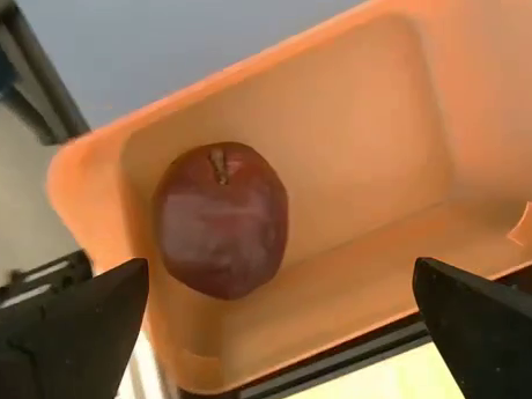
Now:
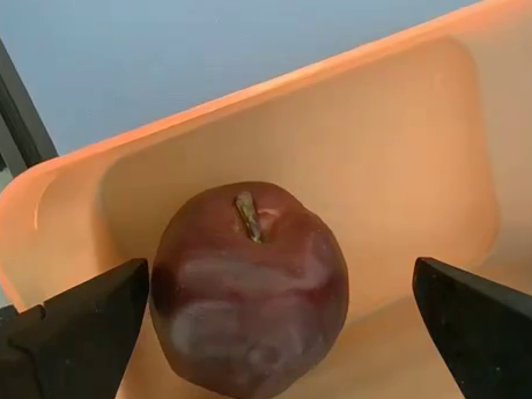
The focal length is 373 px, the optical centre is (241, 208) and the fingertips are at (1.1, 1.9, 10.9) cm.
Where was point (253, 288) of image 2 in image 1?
[218, 214]
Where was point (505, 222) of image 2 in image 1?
[459, 167]
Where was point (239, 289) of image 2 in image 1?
[209, 215]
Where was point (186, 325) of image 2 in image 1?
[174, 240]
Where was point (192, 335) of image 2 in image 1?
[178, 248]
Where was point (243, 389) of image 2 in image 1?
[221, 289]
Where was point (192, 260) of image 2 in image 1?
[176, 197]
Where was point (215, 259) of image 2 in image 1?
[193, 196]
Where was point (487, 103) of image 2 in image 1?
[431, 66]
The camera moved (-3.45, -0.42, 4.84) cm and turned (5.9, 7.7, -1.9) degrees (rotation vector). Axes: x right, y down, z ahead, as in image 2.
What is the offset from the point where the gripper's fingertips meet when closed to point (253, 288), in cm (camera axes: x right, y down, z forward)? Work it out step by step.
In image 1: (218, 214)
Lens distortion: small
Without the rotation = (218, 214) rotated by (-5.9, -7.7, 1.9) degrees = (166, 251)
Parallax in x = 166 - 253 = -87 px
Pixels from centre = 166 - 241 = -75 px
Depth = (focal length × move right - pixels from centre × move ahead) / parallax = (373 × (-3.45) - (-75) × 4.84) / (-87) = (-1286.85 - (-363)) / (-87) = -923.85 / (-87) = 10.6 cm
Right of the camera = (x - centre x) × depth / focal length = (253 - 241) × 10.6 / 373 = 0.3 cm
Down from the camera = (y - centre y) × depth / focal length = (288 - 208) × 10.6 / 373 = 2.3 cm
Offset = (right, down, depth) - fingertips = (0.3, 2.3, 10.6) - (1.1, 1.9, 10.9) = (-0.8, 0.4, -0.3) cm
Would the fingertips close on that exact spot? yes
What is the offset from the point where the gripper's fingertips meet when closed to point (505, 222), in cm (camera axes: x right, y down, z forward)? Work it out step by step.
In image 1: (459, 167)
Lens distortion: small
Without the rotation = (459, 167) rotated by (-5.9, -7.7, 1.9) degrees = (396, 213)
Parallax in x = 396 - 505 = -109 px
Pixels from centre = 396 - 241 = 155 px
Depth = (focal length × move right - pixels from centre × move ahead) / parallax = (373 × (-3.45) - 155 × 4.84) / (-109) = (-1286.85 - 750.2) / (-109) = -2037.05 / (-109) = 18.7 cm
Right of the camera ≈ 13.4 cm
Down from the camera ≈ 0.7 cm
Offset = (right, down, depth) - fingertips = (13.4, 0.7, 18.7) - (1.1, 1.9, 10.9) = (12.3, -1.2, 7.8) cm
Would the fingertips close on that exact spot? no
